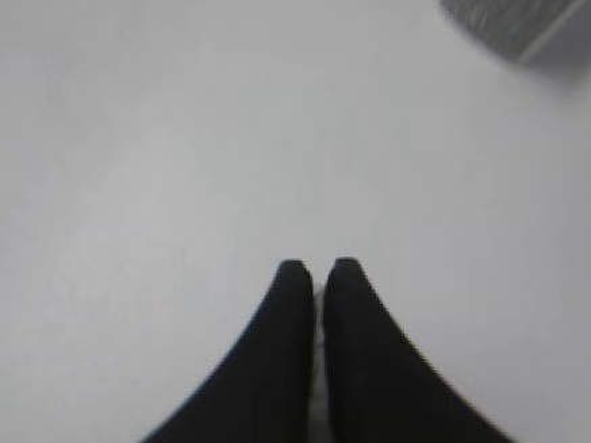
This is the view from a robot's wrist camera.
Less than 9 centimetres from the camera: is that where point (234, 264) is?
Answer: no
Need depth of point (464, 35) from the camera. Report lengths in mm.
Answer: 234 millimetres
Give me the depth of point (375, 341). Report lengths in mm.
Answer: 91 millimetres
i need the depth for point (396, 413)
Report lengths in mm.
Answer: 75 millimetres
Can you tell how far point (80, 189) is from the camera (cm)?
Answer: 21.7 centimetres
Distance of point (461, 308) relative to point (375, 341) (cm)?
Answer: 13.7 centimetres
